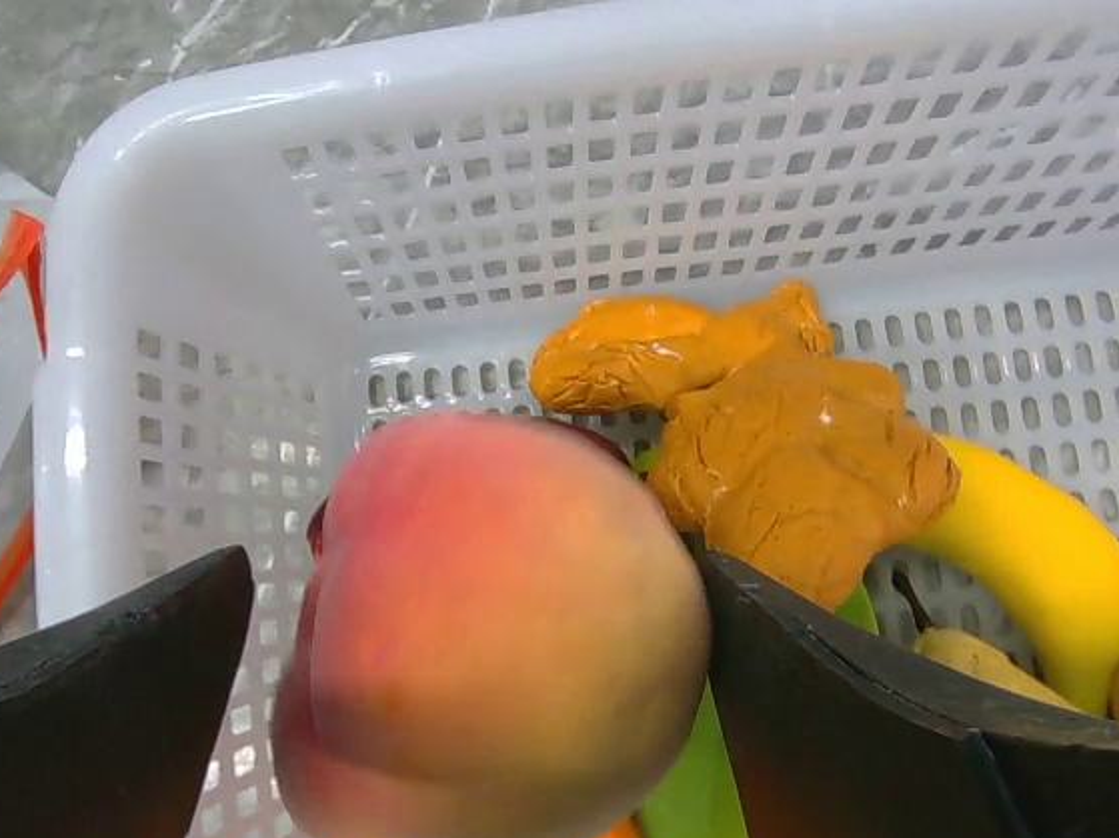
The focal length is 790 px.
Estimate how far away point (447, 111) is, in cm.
17.5
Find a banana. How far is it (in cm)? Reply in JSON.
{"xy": [1045, 555], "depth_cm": 21.0}
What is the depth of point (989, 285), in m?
0.253
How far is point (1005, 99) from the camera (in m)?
0.185
